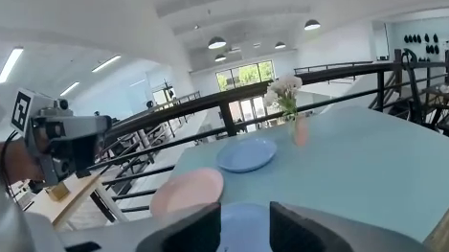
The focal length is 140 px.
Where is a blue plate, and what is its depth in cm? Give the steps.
Location: (247, 155)
Edge pixels: (217, 164), (276, 146)
Size in the image = √((276 − 217)² + (164 − 146)²) = 62 px
Physical size ≈ 24.6 cm
Distance from the camera = focal length × physical size / size in the image = 140 × 24.6 / 62 = 55.5 cm
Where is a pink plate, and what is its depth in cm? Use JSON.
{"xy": [200, 186], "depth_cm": 47.9}
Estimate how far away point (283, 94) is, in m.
0.489
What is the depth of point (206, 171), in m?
0.521
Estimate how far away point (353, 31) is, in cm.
328.9
